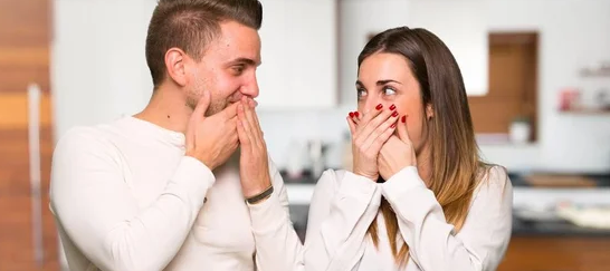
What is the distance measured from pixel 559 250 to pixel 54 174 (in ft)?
10.6

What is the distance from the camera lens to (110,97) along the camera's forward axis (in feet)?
18.5

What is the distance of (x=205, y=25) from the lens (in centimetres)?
157

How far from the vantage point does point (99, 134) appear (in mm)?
1546

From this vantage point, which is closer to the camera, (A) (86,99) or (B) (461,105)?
(B) (461,105)

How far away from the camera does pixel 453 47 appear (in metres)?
2.87

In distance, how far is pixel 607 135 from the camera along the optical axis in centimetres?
591

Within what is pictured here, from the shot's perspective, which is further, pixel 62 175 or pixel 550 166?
pixel 550 166

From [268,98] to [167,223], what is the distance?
4.24m

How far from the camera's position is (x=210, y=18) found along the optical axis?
158cm

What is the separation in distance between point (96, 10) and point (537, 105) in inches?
139

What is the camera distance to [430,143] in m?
1.74

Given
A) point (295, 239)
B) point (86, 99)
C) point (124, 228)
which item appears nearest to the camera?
point (124, 228)

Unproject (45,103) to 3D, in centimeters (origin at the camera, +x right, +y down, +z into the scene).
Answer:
(-132, -16, 377)

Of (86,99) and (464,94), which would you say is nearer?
(464,94)

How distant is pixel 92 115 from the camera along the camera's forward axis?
5639 millimetres

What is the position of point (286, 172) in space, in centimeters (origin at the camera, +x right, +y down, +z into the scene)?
(-15, 30, 600)

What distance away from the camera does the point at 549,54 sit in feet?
19.3

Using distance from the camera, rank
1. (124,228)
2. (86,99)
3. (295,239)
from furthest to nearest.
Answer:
(86,99), (295,239), (124,228)

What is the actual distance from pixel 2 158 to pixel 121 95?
1984 mm

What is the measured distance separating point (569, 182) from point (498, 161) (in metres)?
0.71

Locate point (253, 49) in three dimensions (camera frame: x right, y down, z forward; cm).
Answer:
(-11, -18, 159)

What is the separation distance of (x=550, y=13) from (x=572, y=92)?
2.12 ft
